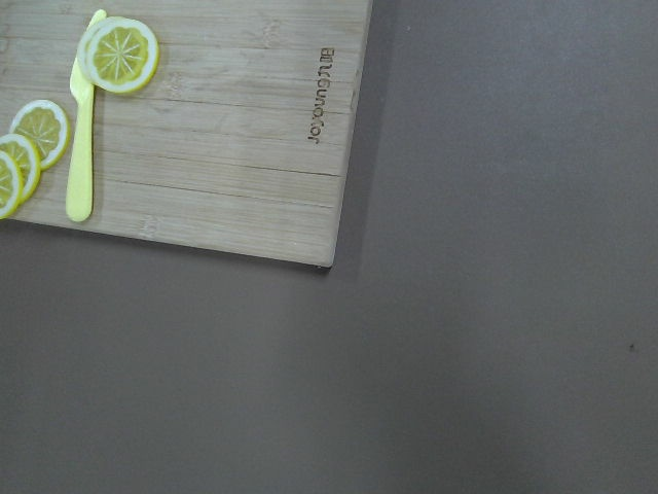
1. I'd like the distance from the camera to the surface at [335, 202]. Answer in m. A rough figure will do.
0.33
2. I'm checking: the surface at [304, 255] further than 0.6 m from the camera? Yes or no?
No.
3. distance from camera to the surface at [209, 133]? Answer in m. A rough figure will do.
0.36
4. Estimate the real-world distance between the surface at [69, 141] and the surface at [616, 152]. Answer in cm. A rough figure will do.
41
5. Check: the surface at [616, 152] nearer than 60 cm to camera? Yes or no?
Yes.
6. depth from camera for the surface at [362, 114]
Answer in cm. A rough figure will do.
35
